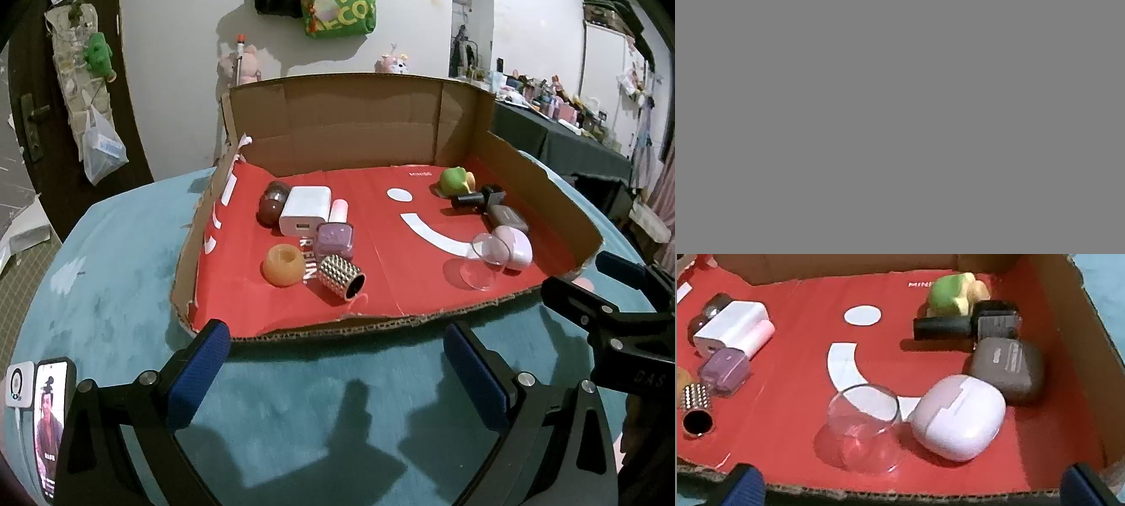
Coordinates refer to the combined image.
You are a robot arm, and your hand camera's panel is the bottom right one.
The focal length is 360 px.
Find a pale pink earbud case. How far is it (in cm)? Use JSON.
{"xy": [959, 416], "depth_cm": 18.5}
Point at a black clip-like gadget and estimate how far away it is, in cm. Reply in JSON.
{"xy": [969, 322], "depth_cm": 24.9}
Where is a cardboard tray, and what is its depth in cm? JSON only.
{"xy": [1080, 332], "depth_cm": 18.7}
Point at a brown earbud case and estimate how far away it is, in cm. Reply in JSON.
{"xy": [1007, 368], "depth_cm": 21.8}
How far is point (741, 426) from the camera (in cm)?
22.0
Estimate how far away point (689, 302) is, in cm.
31.9
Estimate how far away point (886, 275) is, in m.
0.363
